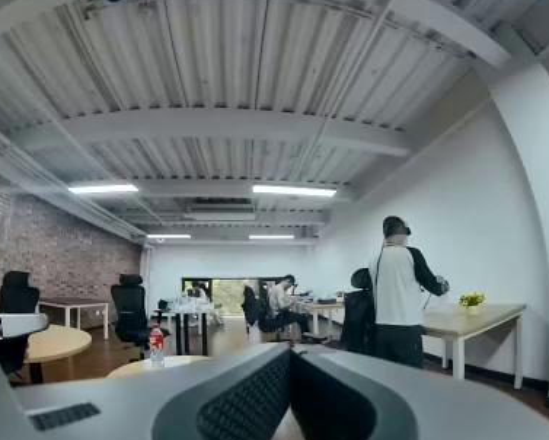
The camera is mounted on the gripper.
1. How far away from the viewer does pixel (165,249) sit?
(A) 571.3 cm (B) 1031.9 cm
(A)
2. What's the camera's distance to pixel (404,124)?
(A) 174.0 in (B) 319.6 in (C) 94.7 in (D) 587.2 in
(C)
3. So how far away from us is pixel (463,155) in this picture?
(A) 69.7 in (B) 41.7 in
(A)
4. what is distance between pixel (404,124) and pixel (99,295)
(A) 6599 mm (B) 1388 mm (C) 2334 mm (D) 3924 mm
(A)
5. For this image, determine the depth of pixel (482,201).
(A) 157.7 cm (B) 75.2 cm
(A)
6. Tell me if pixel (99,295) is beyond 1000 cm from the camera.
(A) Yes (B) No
(B)
